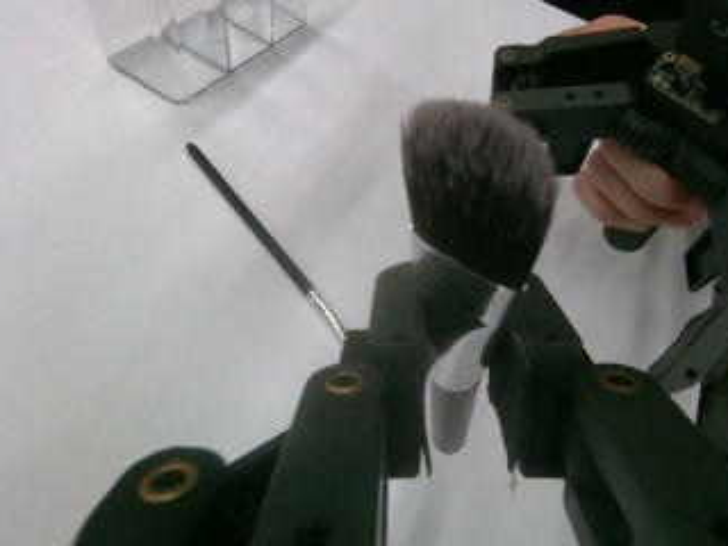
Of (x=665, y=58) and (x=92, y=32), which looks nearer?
(x=665, y=58)

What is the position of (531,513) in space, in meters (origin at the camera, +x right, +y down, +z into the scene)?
(0.073, 0.105, 0.209)

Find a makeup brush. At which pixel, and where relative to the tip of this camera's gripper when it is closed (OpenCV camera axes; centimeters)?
[476, 217], offset (-0.4, -1.6, -4.2)

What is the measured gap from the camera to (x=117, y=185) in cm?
26.4

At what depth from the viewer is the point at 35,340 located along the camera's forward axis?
21.7 cm

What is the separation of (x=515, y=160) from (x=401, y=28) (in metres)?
0.36

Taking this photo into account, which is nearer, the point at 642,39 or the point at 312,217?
the point at 642,39

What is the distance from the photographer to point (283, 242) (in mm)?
261

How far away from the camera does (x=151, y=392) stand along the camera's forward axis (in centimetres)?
21.3

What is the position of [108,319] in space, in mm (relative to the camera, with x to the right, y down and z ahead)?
(-111, 20, 226)

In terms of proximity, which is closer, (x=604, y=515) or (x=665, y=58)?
(x=604, y=515)

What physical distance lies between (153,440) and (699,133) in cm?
23.3

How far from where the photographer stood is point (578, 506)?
0.07 m

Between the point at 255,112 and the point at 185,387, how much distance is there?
0.567ft

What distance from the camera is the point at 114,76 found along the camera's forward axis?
0.30m

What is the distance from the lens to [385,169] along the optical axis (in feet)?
0.98

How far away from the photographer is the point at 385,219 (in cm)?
28.0

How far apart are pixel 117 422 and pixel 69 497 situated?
1.14 inches
